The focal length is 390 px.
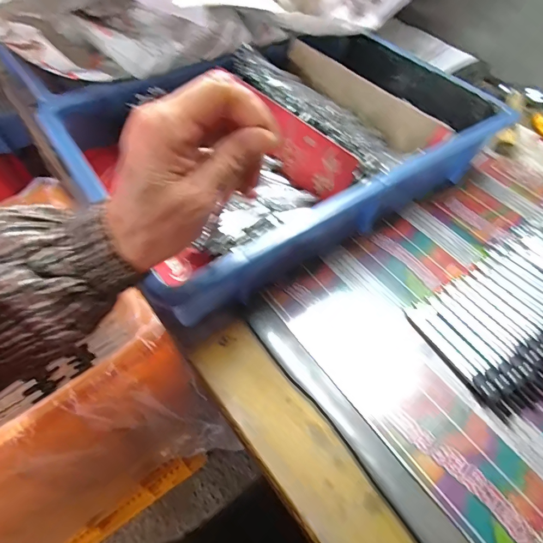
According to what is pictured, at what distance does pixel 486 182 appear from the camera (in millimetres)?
464

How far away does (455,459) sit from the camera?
0.282m

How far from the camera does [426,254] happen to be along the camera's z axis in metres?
0.398

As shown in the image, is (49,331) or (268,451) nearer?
(49,331)

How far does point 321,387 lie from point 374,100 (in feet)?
1.075

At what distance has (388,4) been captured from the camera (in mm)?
458

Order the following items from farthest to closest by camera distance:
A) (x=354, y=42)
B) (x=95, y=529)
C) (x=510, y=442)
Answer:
1. (x=95, y=529)
2. (x=354, y=42)
3. (x=510, y=442)

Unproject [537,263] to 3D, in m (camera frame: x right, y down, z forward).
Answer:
(0.264, -0.008, 0.384)

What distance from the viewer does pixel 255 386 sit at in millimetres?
310

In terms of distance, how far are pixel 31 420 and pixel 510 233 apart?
0.537 meters

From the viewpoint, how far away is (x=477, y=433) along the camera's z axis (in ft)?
0.954

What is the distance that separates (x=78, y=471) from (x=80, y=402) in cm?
15.4

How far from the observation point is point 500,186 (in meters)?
0.460

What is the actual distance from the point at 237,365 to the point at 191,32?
14.40 inches

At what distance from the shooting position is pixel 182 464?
0.821 m

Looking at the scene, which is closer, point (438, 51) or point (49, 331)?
point (49, 331)

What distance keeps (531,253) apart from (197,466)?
75.5 cm

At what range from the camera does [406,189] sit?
403 millimetres

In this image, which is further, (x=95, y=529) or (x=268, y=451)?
(x=95, y=529)

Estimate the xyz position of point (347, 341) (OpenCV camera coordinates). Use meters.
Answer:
(0.068, 0.062, 0.344)

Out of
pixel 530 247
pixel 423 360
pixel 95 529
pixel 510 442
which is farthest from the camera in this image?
pixel 95 529

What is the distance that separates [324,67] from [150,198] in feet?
1.183

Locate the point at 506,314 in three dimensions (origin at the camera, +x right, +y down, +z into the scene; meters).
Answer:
(0.215, 0.040, 0.352)
